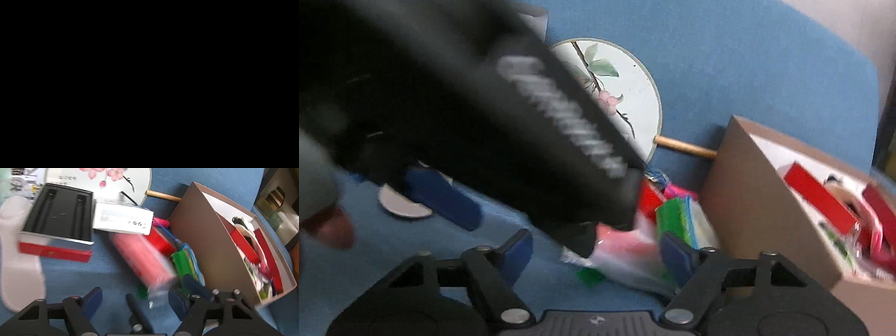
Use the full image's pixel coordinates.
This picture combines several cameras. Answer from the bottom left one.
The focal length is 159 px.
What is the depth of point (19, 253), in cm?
16.8
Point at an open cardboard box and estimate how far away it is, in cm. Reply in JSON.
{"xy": [202, 234], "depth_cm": 25.1}
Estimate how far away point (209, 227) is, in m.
0.235
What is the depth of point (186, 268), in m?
0.198
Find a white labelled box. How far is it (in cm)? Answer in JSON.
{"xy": [122, 218], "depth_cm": 20.7}
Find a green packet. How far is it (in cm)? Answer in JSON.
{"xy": [183, 260], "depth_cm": 20.3}
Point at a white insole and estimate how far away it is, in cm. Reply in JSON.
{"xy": [17, 256], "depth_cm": 16.3}
